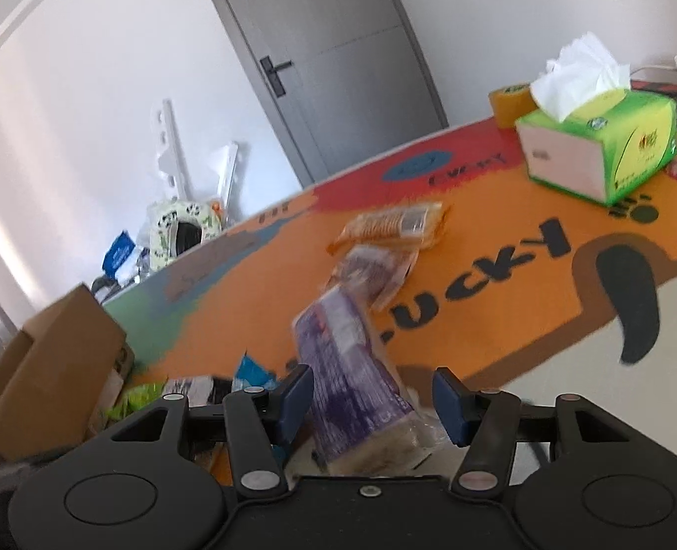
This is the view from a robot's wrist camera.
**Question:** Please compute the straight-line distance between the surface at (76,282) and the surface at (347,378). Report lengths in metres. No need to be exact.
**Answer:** 2.57 metres

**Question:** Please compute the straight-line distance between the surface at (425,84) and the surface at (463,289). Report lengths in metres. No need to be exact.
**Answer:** 1.87 metres

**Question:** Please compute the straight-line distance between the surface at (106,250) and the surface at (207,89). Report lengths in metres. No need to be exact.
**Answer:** 1.13 metres

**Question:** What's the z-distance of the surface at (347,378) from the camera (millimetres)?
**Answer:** 136 millimetres

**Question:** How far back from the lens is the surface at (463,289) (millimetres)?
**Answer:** 221 millimetres

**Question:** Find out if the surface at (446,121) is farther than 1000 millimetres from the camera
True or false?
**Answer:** true

